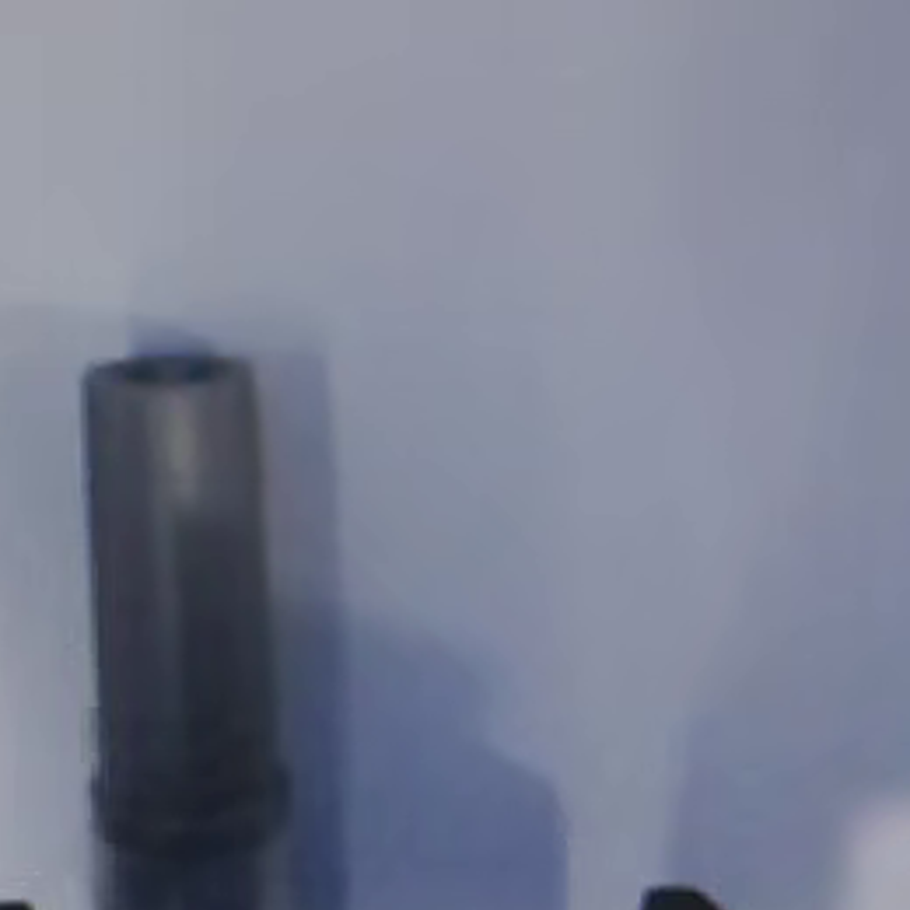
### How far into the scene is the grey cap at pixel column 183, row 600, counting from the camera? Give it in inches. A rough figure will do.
4

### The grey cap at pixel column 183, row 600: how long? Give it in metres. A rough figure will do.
0.03

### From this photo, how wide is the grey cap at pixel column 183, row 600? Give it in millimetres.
11

